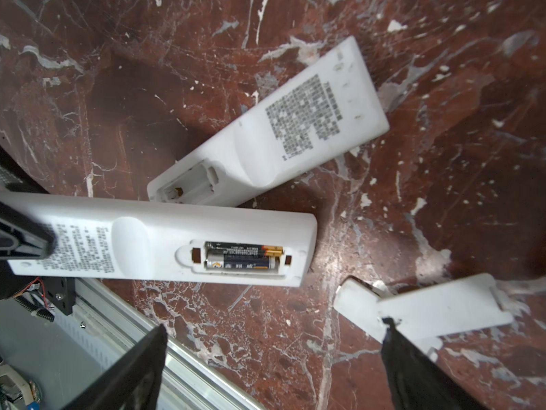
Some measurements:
Input: How far would I have to move to get from the surface at column 517, row 26 to the surface at column 100, row 287 in a straight line? [centimeters]
Output: 41.9
Input: closer one? the surface at column 4, row 53 / the surface at column 177, row 218
Output: surface at column 177, row 218
Input: In the actual world, the surface at column 146, row 68 is how far from the surface at column 365, row 320? [centimeters]
Output: 24.8
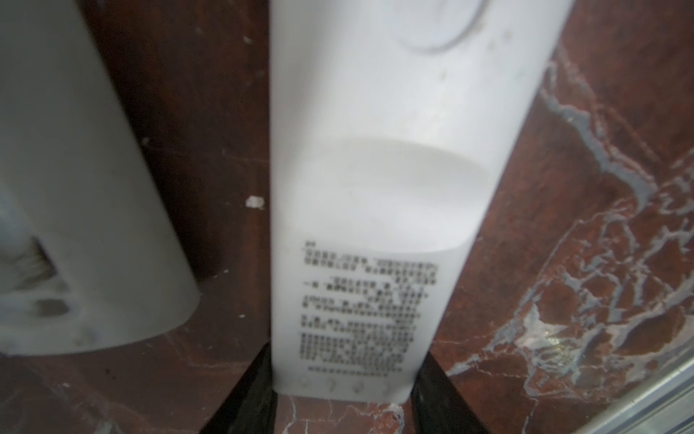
Input: How far would I have to move to get from the surface at column 322, row 272 to the surface at column 244, row 391 in a straight line? [centimeters]
Output: 4.1
Input: In the actual world, the surface at column 138, row 125 is how far from the surface at column 237, row 169? [centimeters]
Output: 2.5
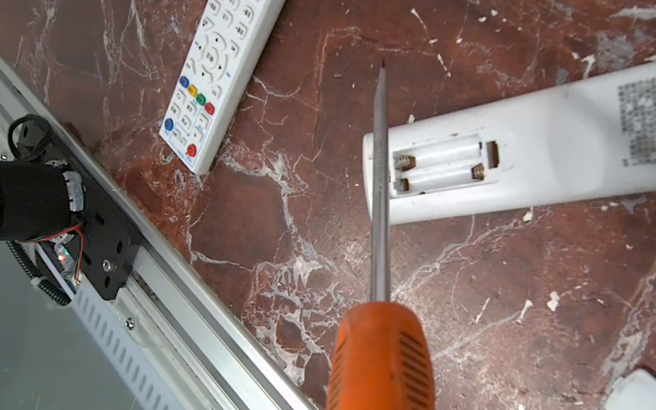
Input: How far would I have to move to get from the surface at column 651, row 92 to the surface at column 53, row 49 in a straight line? [centimeters]
Output: 49.7
Input: In the actual world, the surface at column 640, row 212 is how far from the surface at column 88, row 349? [centimeters]
Output: 45.6
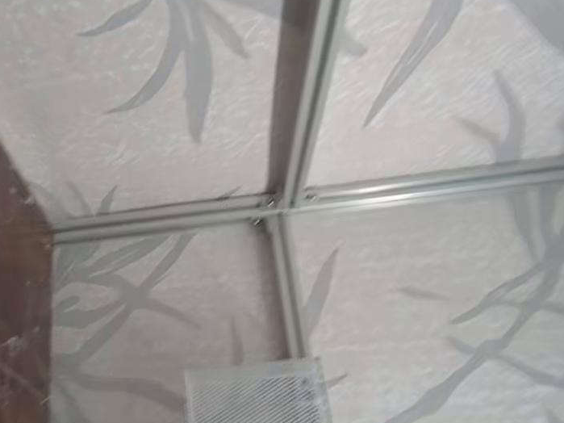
Input: How far would I have to move to get from the surface at column 390, row 351 to the surface at column 308, row 409 in a straight line? [centimeters]
Output: 15.7
Input: In the actual world, the surface at column 428, row 44 is how far from the surface at column 427, row 207? [centimeters]
Output: 30.5
